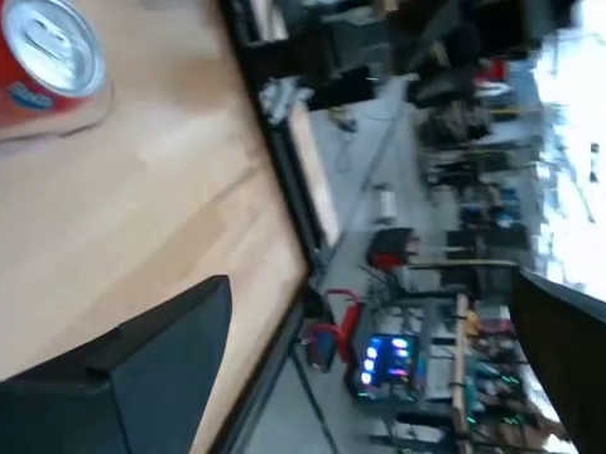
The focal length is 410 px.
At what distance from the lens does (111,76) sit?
1.433ft

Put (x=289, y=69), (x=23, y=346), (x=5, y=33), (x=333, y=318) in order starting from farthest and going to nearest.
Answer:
(x=333, y=318) > (x=289, y=69) > (x=23, y=346) > (x=5, y=33)

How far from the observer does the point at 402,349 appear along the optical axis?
3.28 meters

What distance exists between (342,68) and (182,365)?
0.58m

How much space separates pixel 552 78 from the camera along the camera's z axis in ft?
13.69

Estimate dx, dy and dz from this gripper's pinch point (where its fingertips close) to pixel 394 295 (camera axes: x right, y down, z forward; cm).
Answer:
(86.4, 64.0, 378.0)

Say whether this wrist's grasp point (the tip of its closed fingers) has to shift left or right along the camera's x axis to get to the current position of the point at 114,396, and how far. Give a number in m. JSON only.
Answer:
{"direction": "left", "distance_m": 0.045}

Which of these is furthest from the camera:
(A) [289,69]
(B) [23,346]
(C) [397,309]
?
(C) [397,309]

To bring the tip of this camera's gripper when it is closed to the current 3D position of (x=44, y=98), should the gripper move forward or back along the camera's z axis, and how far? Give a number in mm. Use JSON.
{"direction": "forward", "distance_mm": 119}

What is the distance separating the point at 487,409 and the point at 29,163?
341.2cm

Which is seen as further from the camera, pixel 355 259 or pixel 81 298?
pixel 355 259

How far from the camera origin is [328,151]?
10.096 ft

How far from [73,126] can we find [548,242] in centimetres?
484.4

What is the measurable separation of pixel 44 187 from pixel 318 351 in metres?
2.45

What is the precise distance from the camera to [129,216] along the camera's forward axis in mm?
438

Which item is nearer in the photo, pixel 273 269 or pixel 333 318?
pixel 273 269

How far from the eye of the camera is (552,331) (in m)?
0.08

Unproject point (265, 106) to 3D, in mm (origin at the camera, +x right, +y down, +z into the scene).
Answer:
(-60, -198, 681)

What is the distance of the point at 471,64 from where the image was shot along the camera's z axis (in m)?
0.36

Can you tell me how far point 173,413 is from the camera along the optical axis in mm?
79

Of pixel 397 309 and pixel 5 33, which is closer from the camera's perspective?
pixel 5 33

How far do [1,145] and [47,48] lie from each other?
155 millimetres

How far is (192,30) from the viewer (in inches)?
21.96

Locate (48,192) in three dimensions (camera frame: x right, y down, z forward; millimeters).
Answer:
(-217, -30, 362)

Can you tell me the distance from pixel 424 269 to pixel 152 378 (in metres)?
4.18

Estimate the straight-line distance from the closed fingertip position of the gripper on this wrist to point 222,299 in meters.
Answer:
0.04

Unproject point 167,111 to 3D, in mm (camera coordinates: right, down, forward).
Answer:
(-163, -139, 505)
